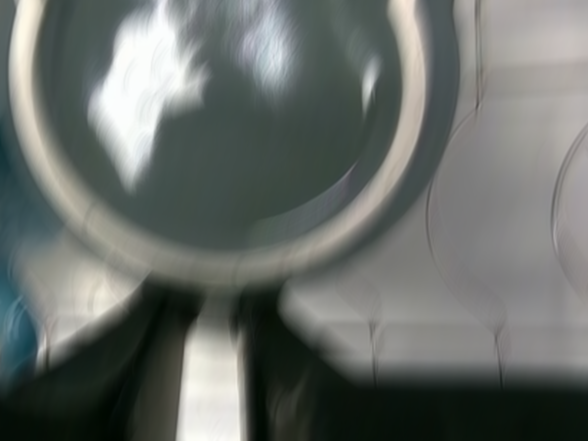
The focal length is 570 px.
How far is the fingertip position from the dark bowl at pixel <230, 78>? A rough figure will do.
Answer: 0.06 metres
